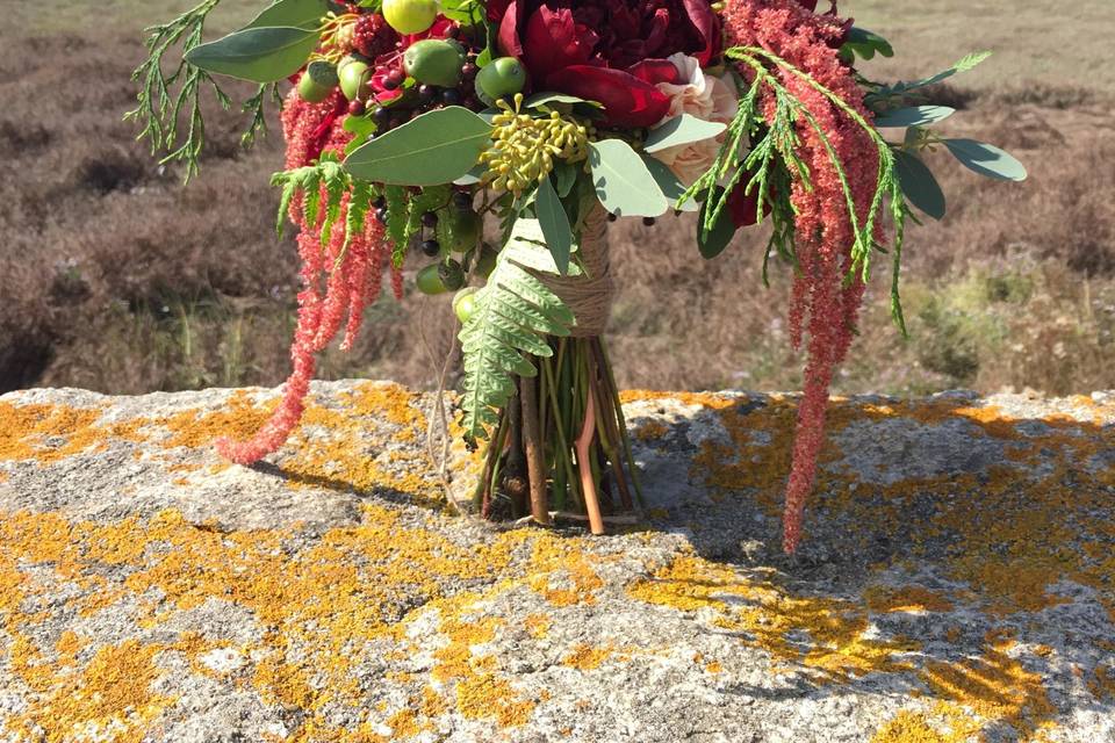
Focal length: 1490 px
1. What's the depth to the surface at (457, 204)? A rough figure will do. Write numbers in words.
Eighty-nine centimetres
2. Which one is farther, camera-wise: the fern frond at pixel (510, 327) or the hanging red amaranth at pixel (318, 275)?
The hanging red amaranth
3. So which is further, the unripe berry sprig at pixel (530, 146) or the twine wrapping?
The twine wrapping
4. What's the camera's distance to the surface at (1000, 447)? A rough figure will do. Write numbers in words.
One hundred ten centimetres
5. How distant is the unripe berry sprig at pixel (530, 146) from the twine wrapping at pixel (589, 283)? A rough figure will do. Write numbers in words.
Seventeen centimetres
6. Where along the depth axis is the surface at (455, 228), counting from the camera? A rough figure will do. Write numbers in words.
Ninety centimetres
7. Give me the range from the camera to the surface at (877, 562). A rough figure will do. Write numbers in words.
Ninety-eight centimetres
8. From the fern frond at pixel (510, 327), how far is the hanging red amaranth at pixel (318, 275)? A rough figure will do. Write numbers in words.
Twenty-two centimetres
